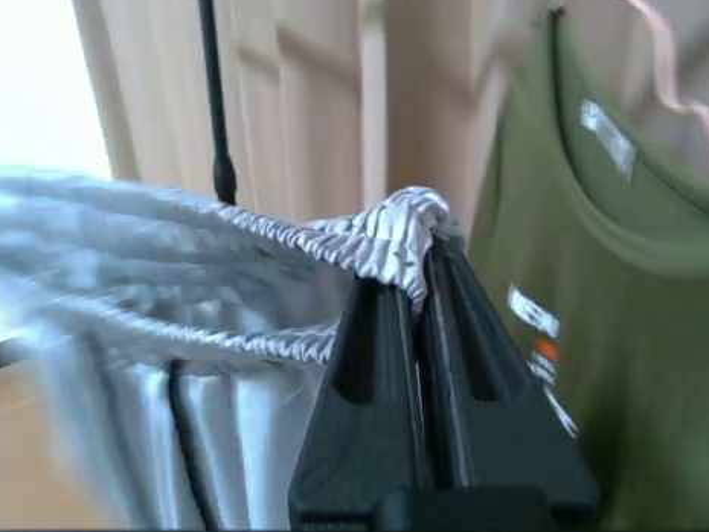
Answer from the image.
### Could you tell me how far apart the spot at pixel (705, 70) and the spot at pixel (494, 69) really are? (Unit: cm)
18.3 cm

### Is the camera closer to the spot at pixel (642, 66) than to the spot at pixel (494, 69)? True or false?
true

### Along the viewing direction, how far away is the spot at pixel (705, 70)? (Unit: cm)
35.9 cm

### What's the camera depth reading for the spot at pixel (160, 173)? (Unit: cm)
103.6 cm

